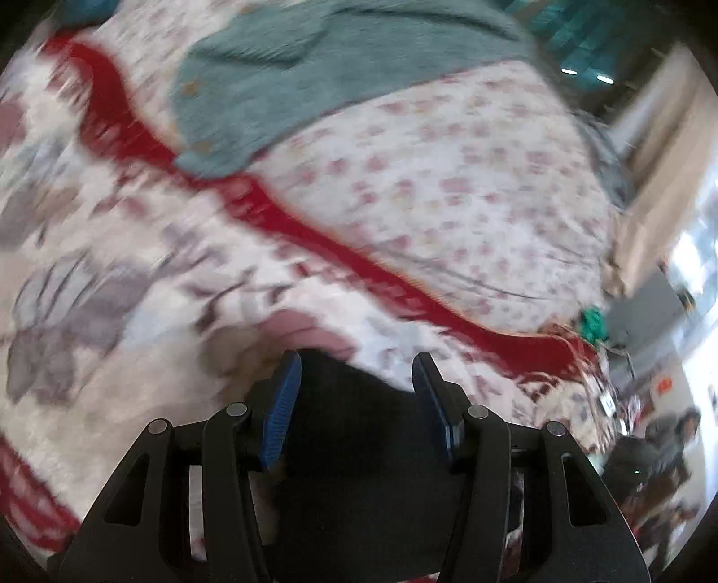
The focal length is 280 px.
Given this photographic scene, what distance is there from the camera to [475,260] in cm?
48.0

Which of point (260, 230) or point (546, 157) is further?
point (546, 157)

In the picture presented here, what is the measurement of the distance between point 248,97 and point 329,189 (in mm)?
192

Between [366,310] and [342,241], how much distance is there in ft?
0.490

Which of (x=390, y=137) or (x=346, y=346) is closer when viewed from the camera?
(x=346, y=346)

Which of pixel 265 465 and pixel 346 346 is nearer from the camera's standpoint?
pixel 265 465

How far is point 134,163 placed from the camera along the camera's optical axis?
0.242m

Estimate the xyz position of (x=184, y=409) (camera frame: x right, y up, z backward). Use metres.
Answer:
(-0.102, -0.069, -0.131)

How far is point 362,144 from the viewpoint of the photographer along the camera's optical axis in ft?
1.257

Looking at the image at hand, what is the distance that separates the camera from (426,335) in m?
0.346

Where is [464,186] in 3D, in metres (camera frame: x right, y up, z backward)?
(0.198, 0.194, -0.448)

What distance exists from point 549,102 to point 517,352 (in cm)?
57.6

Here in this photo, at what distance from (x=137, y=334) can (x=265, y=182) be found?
304 millimetres

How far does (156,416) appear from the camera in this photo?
0.381 ft

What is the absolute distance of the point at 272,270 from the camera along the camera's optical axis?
10.49 inches

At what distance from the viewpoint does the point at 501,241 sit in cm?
49.7

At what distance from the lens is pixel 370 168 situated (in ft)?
1.298

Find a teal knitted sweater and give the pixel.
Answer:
[314, 76]

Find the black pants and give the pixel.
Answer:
[359,449]
